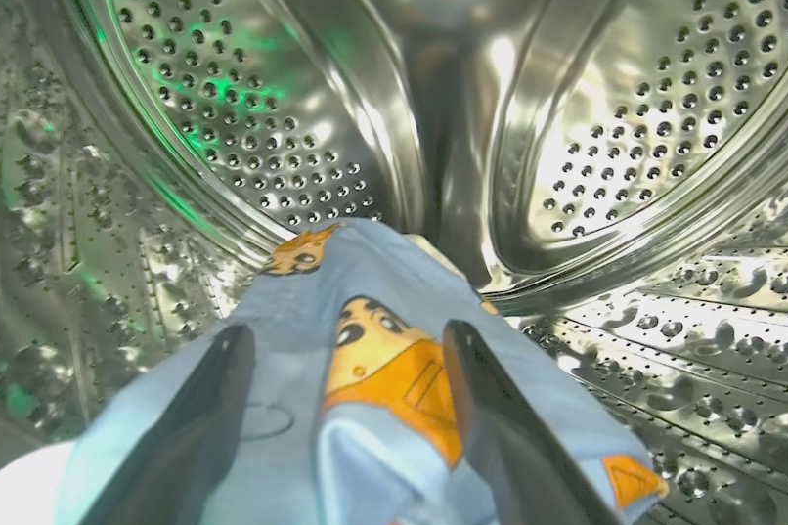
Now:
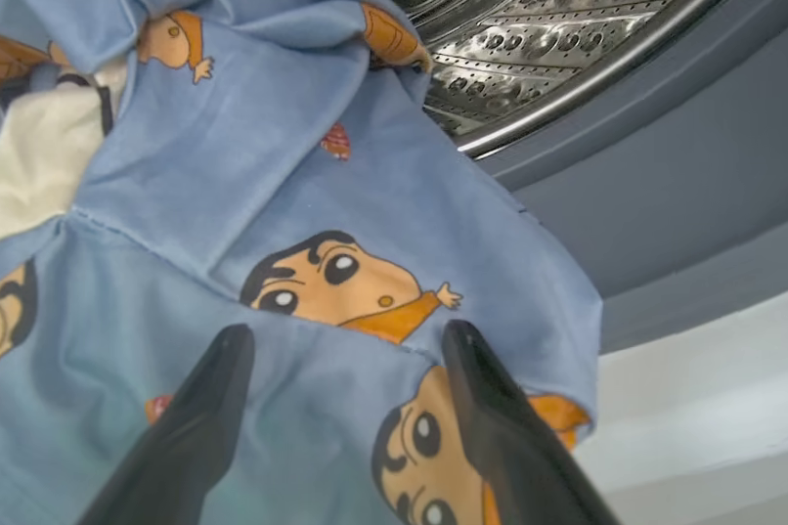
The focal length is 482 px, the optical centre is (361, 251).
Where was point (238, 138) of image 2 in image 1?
out of view
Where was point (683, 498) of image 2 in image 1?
out of view
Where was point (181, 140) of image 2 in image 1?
out of view
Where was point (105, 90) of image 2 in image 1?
out of view
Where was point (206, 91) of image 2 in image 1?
out of view
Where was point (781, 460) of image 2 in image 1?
out of view
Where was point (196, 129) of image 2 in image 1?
out of view
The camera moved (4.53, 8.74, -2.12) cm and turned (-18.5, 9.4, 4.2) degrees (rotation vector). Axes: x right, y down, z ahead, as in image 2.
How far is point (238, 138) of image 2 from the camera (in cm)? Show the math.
Match in image 1: out of view, so can't triangulate
Depth ~ 11.5 cm
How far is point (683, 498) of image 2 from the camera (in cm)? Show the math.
Match in image 1: out of view, so can't triangulate
Depth ~ 16.0 cm
